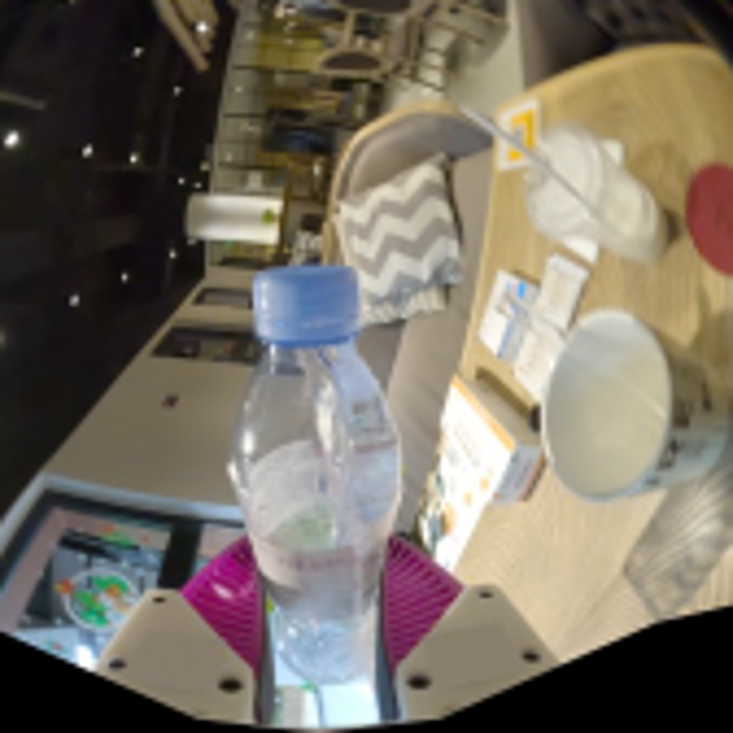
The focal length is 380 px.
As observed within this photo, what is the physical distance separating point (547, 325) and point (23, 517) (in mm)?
2454

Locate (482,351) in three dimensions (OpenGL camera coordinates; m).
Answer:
(0.159, 0.022, -0.505)

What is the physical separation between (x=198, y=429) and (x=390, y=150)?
7.096 feet

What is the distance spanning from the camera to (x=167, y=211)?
167.64 inches

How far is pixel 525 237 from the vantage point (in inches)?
16.48

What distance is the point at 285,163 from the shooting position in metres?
5.365

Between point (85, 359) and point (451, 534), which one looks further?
point (85, 359)

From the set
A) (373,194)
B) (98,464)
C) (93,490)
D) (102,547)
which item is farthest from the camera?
(98,464)

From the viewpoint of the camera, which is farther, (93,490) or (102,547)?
(93,490)

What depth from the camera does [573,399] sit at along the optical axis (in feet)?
0.625

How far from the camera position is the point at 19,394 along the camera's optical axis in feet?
6.191

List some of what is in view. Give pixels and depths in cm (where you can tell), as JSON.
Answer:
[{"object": "water bottle", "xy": [316, 490]}, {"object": "lidded container", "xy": [569, 185], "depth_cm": 22.7}, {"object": "cup", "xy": [617, 399], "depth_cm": 18.8}, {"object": "round table", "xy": [661, 141]}, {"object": "patterned cushion", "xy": [412, 215], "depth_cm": 107.6}]

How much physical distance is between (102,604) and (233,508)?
891 millimetres

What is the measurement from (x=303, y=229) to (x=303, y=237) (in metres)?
0.279

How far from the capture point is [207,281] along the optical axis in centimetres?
588.3

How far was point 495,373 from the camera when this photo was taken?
0.470 metres

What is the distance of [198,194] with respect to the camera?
4.392 meters

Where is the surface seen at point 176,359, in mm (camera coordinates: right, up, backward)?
(-1854, 81, -3424)
